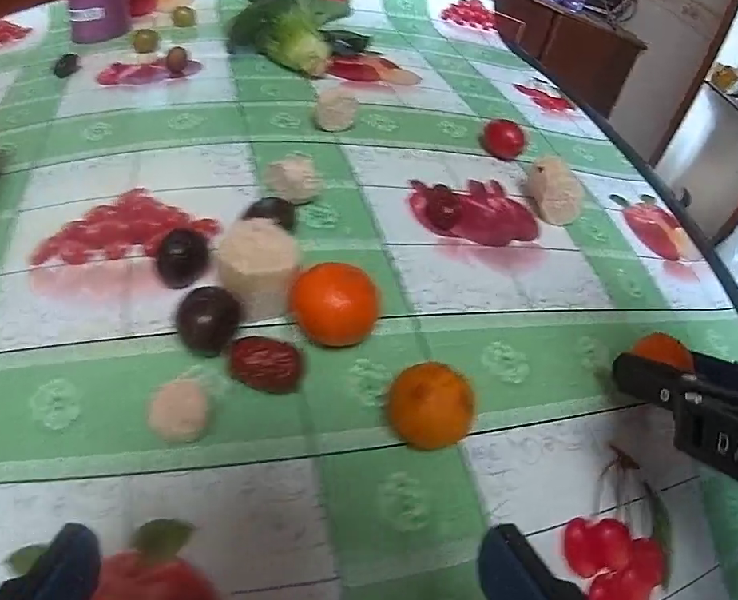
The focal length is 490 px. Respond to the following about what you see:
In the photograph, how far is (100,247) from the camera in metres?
0.210

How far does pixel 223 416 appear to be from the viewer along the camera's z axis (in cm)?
17.0

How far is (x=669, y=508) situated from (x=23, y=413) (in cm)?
28.6

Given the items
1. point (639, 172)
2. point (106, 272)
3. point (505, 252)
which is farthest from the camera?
point (639, 172)

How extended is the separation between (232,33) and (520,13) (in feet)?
3.939

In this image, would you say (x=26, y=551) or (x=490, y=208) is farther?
(x=490, y=208)

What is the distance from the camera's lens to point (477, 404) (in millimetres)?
199

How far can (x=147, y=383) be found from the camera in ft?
0.562

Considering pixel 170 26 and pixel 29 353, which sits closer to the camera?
pixel 29 353

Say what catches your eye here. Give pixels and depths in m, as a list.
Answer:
- small pale chunk [177, 409]: 0.154 m
- red date [265, 365]: 0.171 m
- beige cylinder chunk [259, 268]: 0.181 m

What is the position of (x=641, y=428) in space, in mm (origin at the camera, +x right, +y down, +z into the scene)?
(139, 56, 212)

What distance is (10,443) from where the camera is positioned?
14.0 centimetres

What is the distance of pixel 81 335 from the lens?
0.177 m

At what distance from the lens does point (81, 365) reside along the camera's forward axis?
169 millimetres

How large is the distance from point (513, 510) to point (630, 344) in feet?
0.446

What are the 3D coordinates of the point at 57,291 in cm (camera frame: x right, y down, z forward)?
(-13.7, -0.9, 18.8)

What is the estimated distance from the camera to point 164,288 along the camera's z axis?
0.663ft

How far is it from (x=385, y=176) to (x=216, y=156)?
10.0cm
